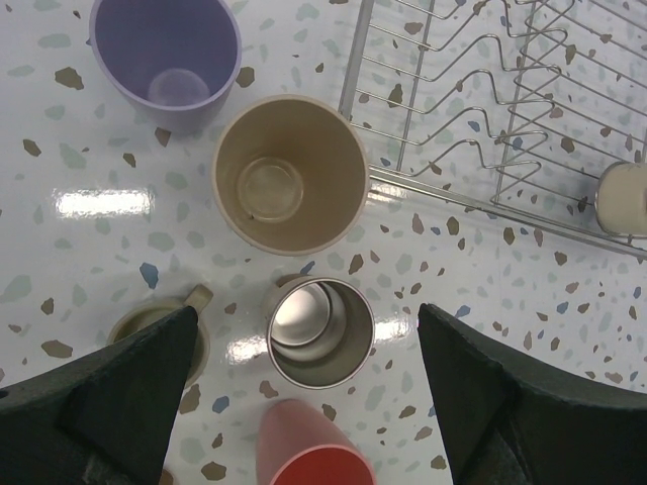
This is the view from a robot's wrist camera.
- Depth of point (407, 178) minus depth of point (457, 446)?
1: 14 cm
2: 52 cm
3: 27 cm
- 3
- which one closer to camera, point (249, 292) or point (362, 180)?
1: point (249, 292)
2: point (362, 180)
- 2
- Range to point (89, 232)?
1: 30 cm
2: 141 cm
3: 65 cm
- 1
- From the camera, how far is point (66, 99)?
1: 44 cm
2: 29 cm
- 2
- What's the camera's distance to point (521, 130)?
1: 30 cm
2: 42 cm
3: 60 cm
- 2
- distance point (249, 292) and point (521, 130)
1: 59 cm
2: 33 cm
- 2
